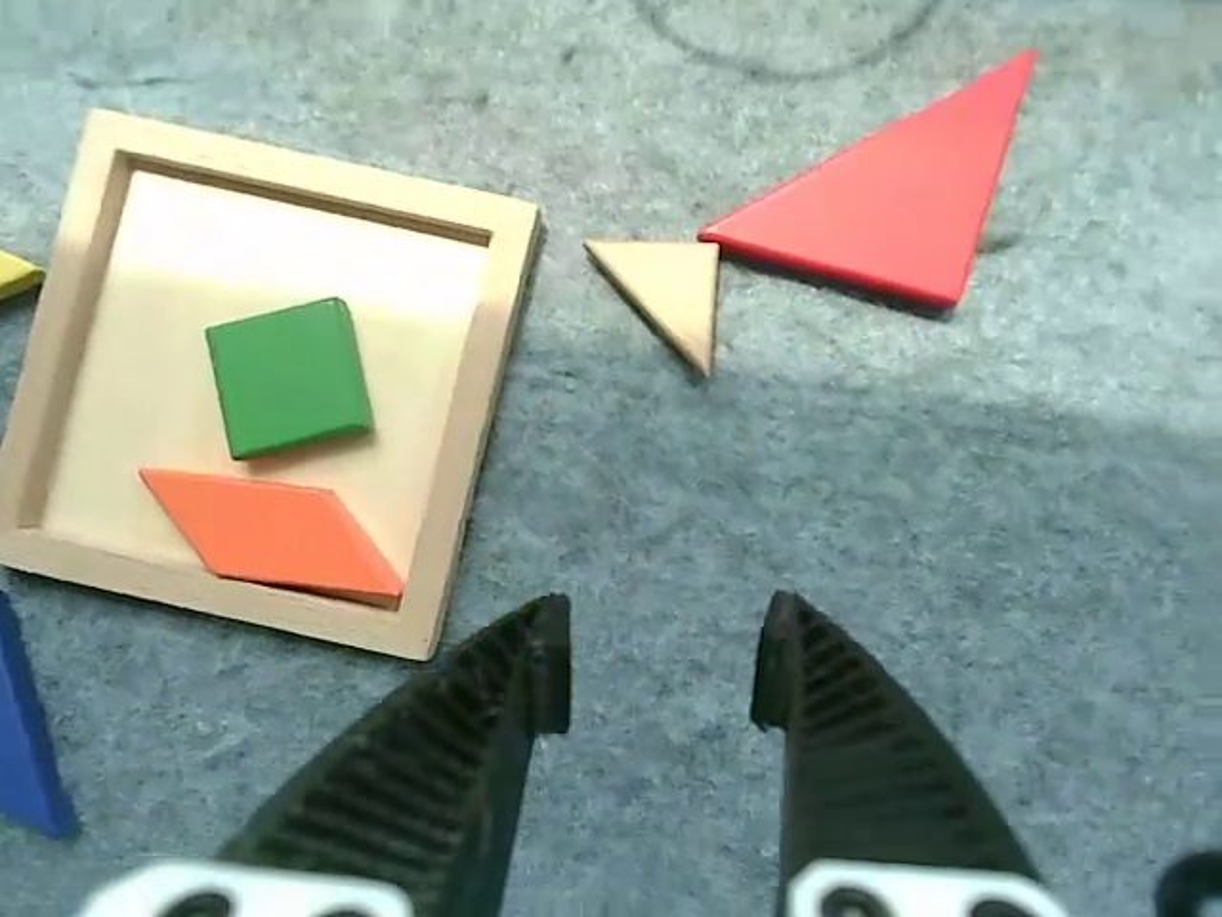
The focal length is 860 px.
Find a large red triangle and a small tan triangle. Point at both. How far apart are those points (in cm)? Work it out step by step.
Large red triangle: at (884, 218), depth ≈ 21.7 cm
Small tan triangle: at (669, 277), depth ≈ 21.7 cm
Offset in the image plane ≈ 5.6 cm
Depth offset = 21.7 − 21.7 = 0.0 cm
Distance = √(offset in the image plane² + depth offset²) = √(5.6² + 0.0²) = 5.6 cm
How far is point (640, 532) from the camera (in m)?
0.225
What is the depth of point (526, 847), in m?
0.223
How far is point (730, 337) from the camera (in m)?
0.226
